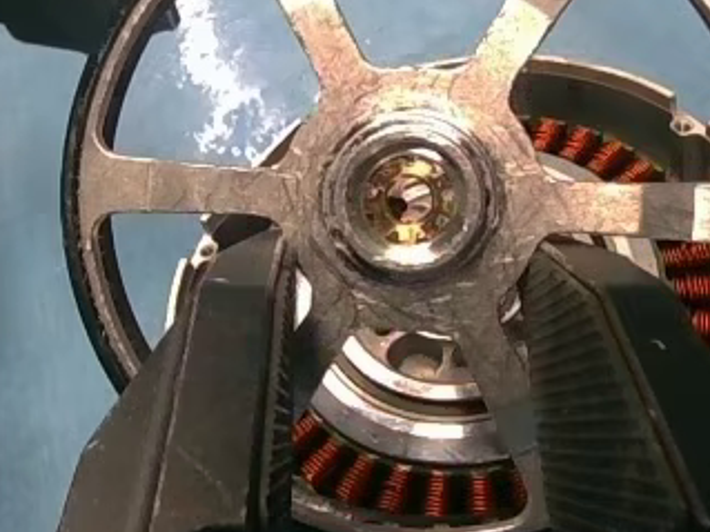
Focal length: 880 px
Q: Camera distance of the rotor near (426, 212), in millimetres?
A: 97
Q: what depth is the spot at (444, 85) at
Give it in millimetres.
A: 97
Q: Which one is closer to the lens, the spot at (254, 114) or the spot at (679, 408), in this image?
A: spot at (679, 408)
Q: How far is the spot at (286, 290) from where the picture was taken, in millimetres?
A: 85
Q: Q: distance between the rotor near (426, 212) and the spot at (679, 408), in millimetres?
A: 36
